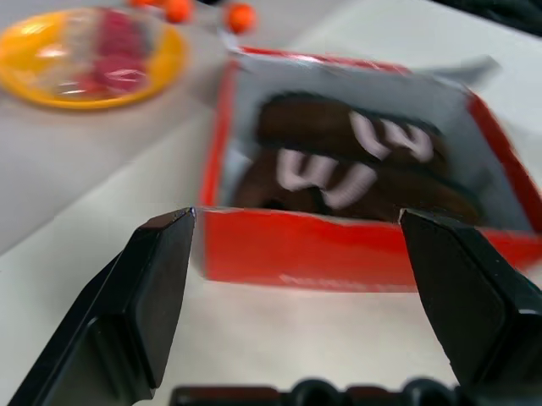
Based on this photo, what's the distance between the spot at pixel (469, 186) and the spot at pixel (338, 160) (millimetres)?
About 108 millimetres
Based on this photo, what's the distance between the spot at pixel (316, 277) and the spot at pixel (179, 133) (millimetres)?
About 191 millimetres
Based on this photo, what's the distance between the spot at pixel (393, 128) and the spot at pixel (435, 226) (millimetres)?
About 179 millimetres
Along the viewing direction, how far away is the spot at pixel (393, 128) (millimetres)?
About 244 millimetres
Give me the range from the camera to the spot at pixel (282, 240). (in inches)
About 7.0 inches
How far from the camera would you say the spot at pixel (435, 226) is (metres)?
About 0.082 metres
